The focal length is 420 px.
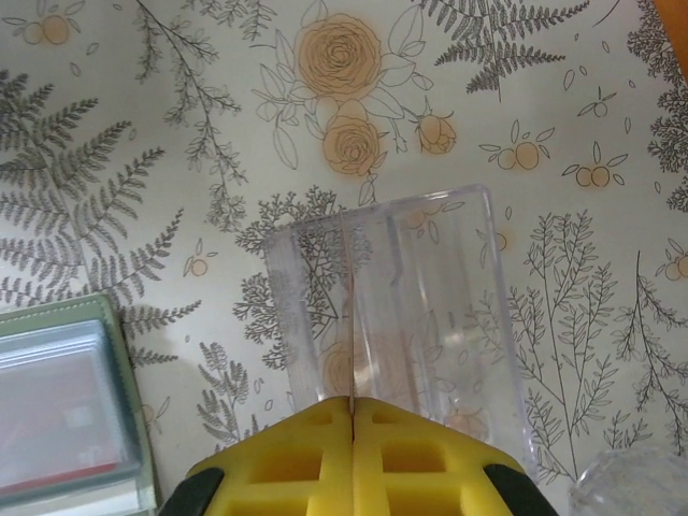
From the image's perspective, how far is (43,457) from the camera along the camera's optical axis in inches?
7.15

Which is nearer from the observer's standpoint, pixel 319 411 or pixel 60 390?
pixel 319 411

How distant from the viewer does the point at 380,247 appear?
195 millimetres

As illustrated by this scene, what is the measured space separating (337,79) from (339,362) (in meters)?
0.132

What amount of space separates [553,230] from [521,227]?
0.050ft

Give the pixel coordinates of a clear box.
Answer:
(430, 291)

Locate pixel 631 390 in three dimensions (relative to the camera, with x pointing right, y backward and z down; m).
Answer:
(0.138, -0.202, 0.065)

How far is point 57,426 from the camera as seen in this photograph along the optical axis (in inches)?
7.13

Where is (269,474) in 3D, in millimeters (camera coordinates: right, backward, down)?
(-13, -70, 36)

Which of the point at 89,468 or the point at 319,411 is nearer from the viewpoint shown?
the point at 319,411

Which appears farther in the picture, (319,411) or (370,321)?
(370,321)

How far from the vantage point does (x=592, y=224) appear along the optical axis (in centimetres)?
19.9

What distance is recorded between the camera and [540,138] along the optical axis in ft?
0.646

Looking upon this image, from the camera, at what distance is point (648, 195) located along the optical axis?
0.199m

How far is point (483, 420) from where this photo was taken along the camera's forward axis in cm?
20.0

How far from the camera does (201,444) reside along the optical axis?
0.645 ft

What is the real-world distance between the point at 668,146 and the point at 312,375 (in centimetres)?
20.1

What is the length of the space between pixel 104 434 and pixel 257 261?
100 mm
